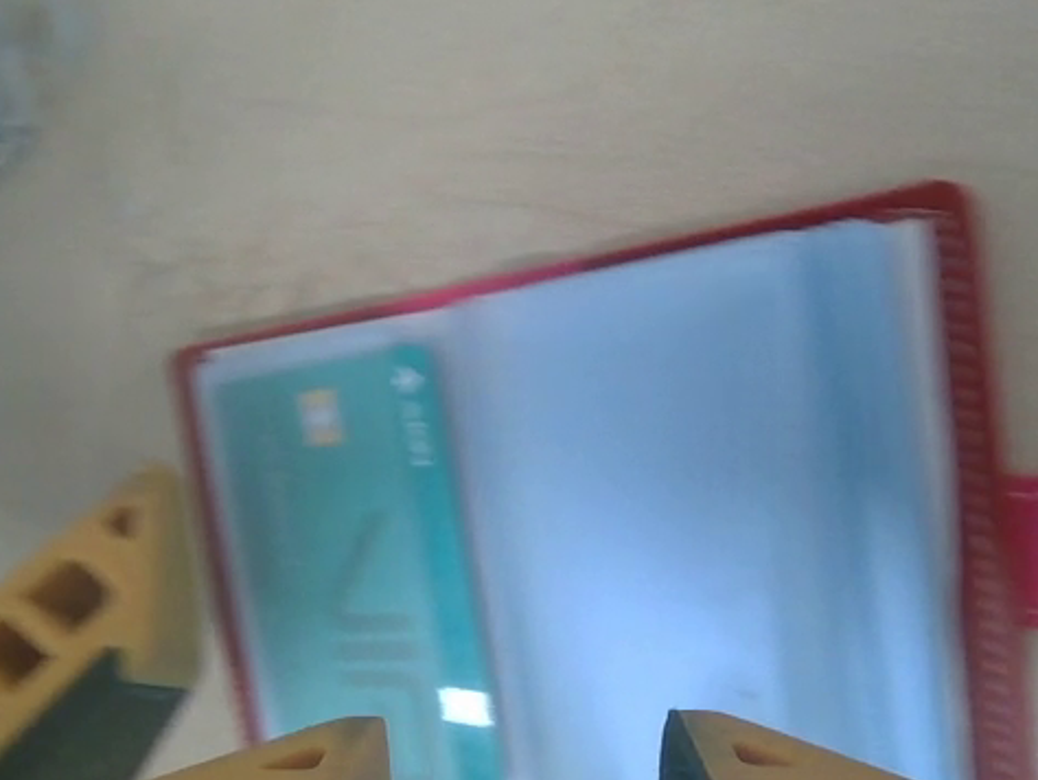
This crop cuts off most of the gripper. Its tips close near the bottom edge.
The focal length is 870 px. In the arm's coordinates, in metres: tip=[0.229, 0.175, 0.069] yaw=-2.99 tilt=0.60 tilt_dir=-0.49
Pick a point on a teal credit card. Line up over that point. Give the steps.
Teal credit card: pixel (338, 467)
Where the gripper would land: (687, 618)
Error right in the picture ~ -0.072 m
Error up in the picture ~ 0.019 m
Picture right, in the arm's axes = (cos(yaw), sin(yaw)) = (cos(-2.99), sin(-2.99)) = (-0.989, -0.151)
Picture up, in the arm's axes = (-sin(yaw), cos(yaw)) = (0.151, -0.989)
Move = error right * picture right + error up * picture up = -0.072 * (-0.989, -0.151) + 0.019 * (0.151, -0.989) = (0.074, -0.008) m
Target = tip + move = (0.229, 0.175) + (0.074, -0.008) = (0.303, 0.167) m
Length of the move = sqrt(0.074**2 + (-0.008)**2) = 0.074 m
Lined up before the move (within 0.02 m)? 0.074 >= 0.02, so no
